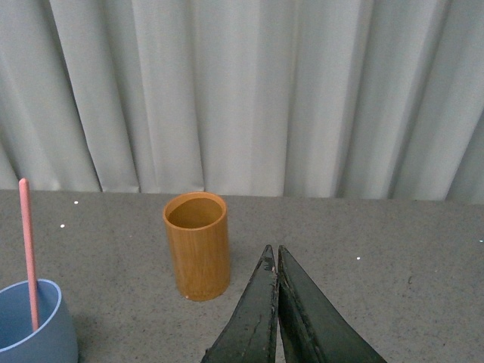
Set the gripper width for the holder: how wide is it? Round it.
7 cm
how long is the thing, the holder
Round it.
15 cm
Out of the chopstick and the holder, which is closer in?
the chopstick
